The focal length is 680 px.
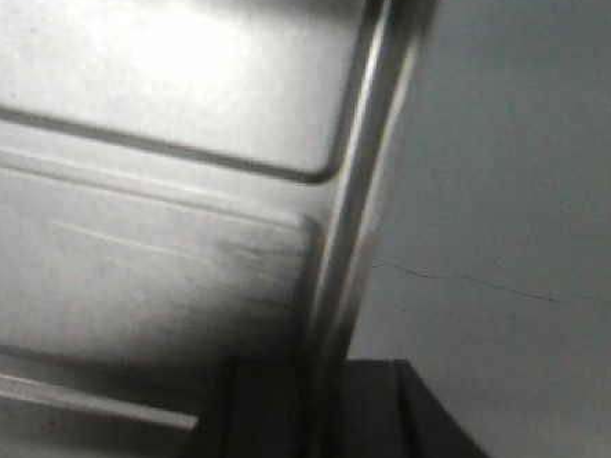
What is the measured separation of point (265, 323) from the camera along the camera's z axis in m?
0.116

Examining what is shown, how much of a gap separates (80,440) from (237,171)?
0.059 metres

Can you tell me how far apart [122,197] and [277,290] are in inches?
1.18

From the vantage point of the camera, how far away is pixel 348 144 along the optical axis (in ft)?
0.352

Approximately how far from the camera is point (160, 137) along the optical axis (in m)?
0.109

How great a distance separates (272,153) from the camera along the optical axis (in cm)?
10.8

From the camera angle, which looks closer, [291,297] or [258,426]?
[258,426]

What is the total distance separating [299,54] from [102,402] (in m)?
0.071

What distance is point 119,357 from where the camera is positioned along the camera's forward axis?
0.121 metres

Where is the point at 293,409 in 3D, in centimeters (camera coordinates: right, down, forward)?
(-0.2, 2.5, 9.6)

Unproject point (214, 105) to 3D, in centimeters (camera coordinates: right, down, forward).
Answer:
(-1.4, -1.9, 10.6)

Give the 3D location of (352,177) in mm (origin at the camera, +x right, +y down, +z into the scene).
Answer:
(7, -8, 108)

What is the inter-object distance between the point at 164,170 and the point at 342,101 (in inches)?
1.21

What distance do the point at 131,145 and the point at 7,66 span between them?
0.022 metres

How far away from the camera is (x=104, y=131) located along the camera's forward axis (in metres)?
0.109

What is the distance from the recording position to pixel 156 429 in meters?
0.124

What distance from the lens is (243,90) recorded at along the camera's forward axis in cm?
10.5

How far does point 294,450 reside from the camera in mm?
86
